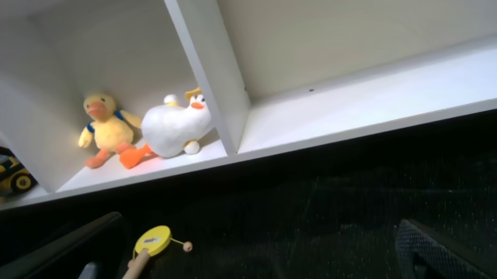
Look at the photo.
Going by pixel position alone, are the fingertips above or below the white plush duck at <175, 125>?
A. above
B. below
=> B
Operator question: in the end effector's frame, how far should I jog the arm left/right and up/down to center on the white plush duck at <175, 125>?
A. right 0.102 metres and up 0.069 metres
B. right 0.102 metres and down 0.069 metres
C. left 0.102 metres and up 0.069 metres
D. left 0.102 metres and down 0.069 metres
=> D
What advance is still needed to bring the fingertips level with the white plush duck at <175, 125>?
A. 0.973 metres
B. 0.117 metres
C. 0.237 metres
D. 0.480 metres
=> C
